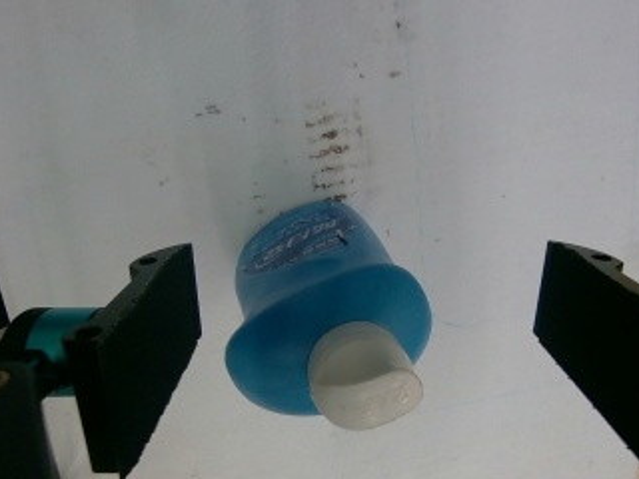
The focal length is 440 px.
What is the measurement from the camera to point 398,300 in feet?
0.540

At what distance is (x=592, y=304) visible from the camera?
0.084 meters

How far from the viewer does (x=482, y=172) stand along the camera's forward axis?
0.323 meters

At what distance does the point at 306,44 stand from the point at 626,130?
0.252 meters

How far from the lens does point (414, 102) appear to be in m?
0.305

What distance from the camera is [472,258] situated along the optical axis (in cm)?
33.8

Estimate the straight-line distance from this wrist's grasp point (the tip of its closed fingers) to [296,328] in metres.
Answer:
0.058

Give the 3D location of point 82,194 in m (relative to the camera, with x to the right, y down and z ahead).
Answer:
(-0.159, -0.030, 0.291)

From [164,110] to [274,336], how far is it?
192 mm

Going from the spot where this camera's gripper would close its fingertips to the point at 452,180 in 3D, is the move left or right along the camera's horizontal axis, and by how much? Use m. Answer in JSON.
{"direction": "right", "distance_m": 0.089}

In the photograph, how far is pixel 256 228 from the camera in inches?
12.22

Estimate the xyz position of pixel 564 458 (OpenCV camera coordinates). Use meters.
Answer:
(0.224, 0.201, 0.395)

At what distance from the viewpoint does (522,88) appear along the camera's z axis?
0.313 metres

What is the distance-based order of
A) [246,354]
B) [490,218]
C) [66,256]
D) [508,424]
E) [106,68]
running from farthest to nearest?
[508,424], [490,218], [66,256], [106,68], [246,354]

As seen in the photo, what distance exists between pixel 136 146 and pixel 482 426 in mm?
356

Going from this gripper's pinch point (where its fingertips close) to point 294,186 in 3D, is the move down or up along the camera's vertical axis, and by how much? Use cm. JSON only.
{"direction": "up", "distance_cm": 4.4}

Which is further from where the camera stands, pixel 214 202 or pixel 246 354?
pixel 214 202

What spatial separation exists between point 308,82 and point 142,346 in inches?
9.89

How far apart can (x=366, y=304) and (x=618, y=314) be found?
91 millimetres

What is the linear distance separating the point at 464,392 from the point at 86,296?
30.6cm

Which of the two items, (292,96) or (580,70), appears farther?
(580,70)

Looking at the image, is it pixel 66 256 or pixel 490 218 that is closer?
pixel 66 256

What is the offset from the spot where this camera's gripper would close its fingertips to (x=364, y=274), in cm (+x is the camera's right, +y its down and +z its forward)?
(0.8, 0.7, 5.4)

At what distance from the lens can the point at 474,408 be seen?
0.370m

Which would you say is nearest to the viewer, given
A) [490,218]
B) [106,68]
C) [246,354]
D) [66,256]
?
[246,354]

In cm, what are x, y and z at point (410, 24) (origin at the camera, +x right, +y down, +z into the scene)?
(6.2, -14.6, 29.3)

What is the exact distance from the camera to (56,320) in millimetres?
74
